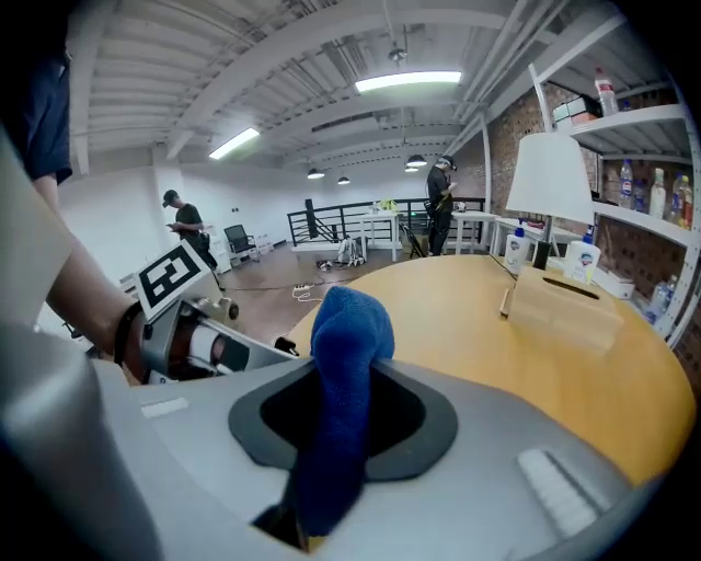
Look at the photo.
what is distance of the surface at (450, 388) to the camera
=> Roughly 0.055 meters.
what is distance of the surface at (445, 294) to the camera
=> Roughly 0.360 meters.
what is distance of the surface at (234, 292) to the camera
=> Roughly 2.252 meters.
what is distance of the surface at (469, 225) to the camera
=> Roughly 2.387 meters.
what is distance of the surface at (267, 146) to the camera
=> Roughly 3.008 meters.
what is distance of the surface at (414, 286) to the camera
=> Roughly 0.415 meters.
